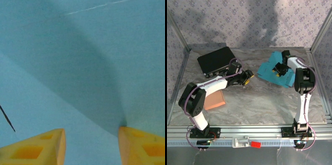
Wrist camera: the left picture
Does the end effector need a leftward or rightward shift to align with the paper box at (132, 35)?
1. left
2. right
2
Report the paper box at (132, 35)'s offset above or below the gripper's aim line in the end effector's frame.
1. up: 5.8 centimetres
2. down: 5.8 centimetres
1
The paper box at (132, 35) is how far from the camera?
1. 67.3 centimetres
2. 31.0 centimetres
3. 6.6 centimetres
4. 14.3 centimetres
3
